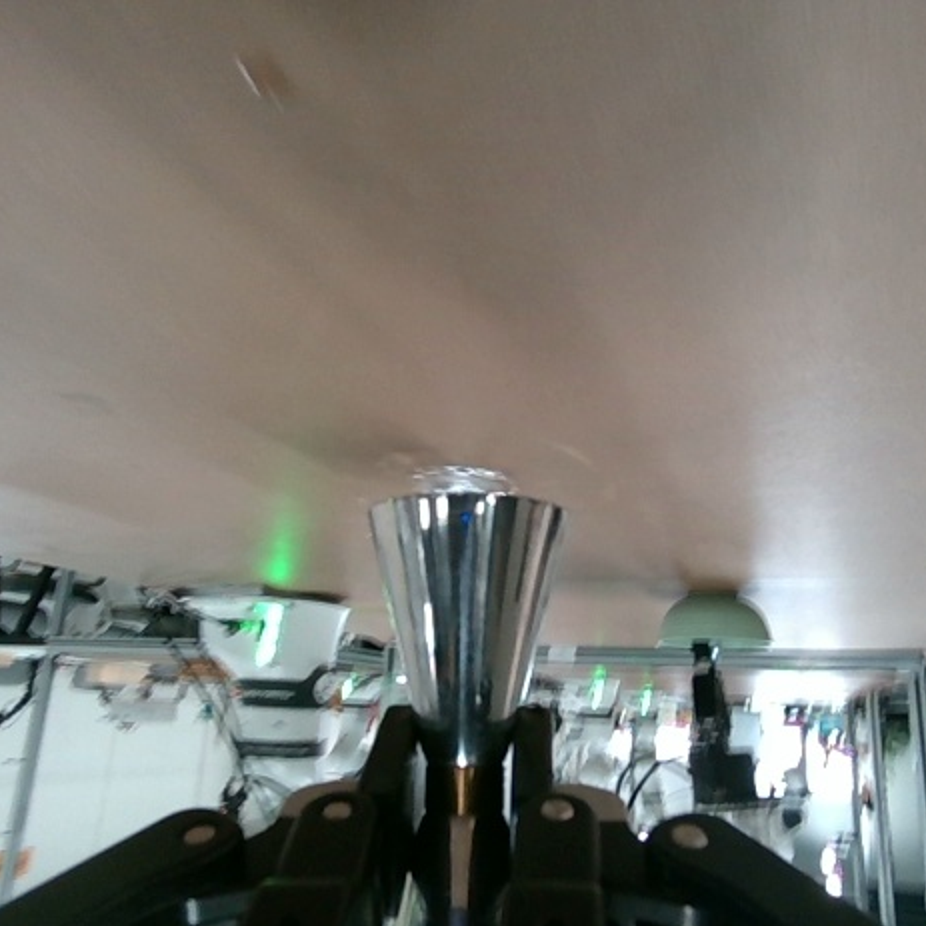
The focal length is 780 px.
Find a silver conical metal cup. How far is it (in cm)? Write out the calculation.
Position in the image: (465, 559)
Edges: (467, 493), (467, 765)
Size in pixels = 765 - 493 = 272 px
Real size ≈ 5.1 cm
Depth = focal length · real size / size in pixels = 780 · 5.1 / 272 = 14.6 cm
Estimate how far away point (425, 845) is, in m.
0.144
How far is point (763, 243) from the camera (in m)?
0.238
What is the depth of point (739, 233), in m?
0.234
